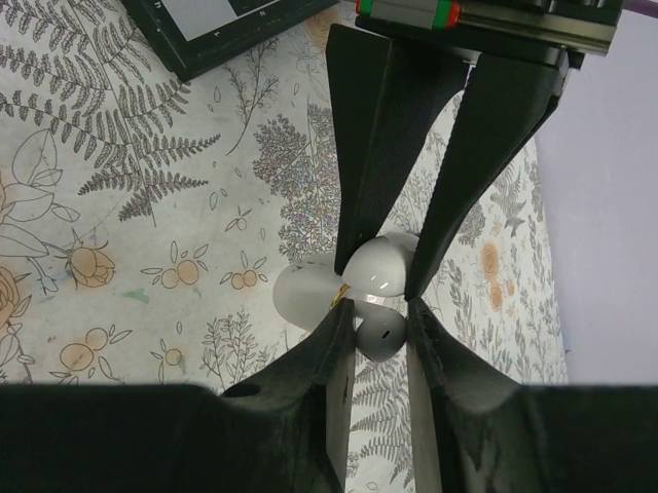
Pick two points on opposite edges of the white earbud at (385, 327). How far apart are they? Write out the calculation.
Real size ≈ 1.8 cm
Endpoints: (365, 356), (397, 312)
Apparent size = √((397 − 365)² + (356 − 312)²) = 54 px
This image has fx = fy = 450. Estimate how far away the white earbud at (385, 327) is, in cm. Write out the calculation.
Distance = focal length × real size / apparent size = 450 × 1.8 / 54 = 15.0 cm
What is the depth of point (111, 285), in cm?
20.1
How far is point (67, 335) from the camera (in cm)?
18.8
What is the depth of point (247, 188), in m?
0.26
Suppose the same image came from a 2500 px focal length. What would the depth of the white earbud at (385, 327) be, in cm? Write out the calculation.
Distance = focal length × real size / apparent size = 2500 × 1.8 / 54 = 83.3 cm
